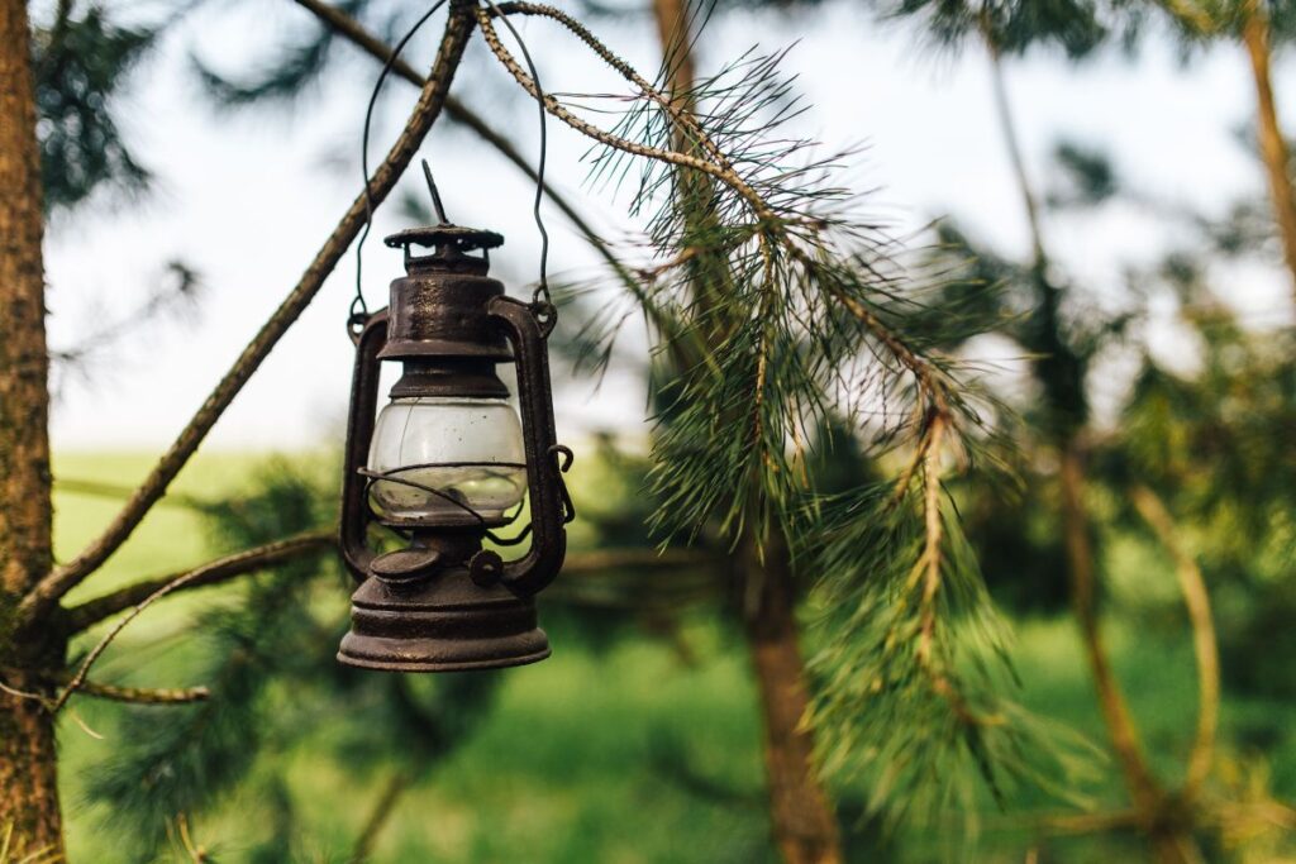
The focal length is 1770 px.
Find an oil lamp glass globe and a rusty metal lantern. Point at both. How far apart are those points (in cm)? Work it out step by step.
Oil lamp glass globe: pixel (447, 461), depth ≈ 95.8 cm
Rusty metal lantern: pixel (451, 467), depth ≈ 95.9 cm
Difference in the image plane ≈ 0.4 cm
Depth difference = 95.9 − 95.8 = 0.1 cm
Straight-line distance = √(difference in the image plane² + depth difference²) = √(0.4² + 0.1²) = 0.4 cm
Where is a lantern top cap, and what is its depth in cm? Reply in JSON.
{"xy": [444, 238], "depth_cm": 96.1}
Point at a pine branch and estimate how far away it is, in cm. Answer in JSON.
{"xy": [205, 580], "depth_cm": 104.6}
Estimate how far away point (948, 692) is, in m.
0.979
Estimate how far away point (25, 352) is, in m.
1.021
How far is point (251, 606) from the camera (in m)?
1.339
